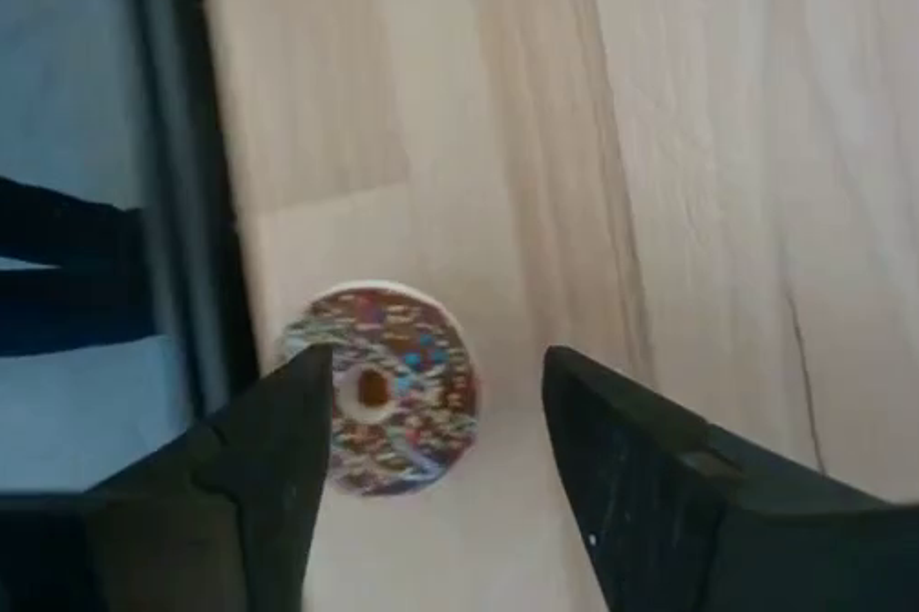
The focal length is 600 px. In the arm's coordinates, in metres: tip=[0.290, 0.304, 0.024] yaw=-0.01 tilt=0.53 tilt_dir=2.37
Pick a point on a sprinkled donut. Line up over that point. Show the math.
Sprinkled donut: pixel (382, 410)
Going straight down, the gripper lands at: (471, 372)
Offset right in the image ≈ -0.019 m
Offset up in the image ≈ -0.009 m
Image right, in the arm's axes = (cos(yaw), sin(yaw)) = (cos(-0.01), sin(-0.01)) = (1.000, -0.010)
Image up, in the arm's axes = (-sin(yaw), cos(yaw)) = (0.010, 1.000)
Move = offset right · image right + offset up · image up = -0.019 · (1.000, -0.010) + (-0.009) · (0.010, 1.000) = (-0.019, -0.009) m
Target = tip + move = (0.290, 0.304) + (-0.019, -0.009) = (0.271, 0.295) m
Distance to move = √((-0.019)² + (-0.009)²) = 0.021 m
Lined up to begin with (within 0.02 m)? 0.021 ≥ 0.02, so no
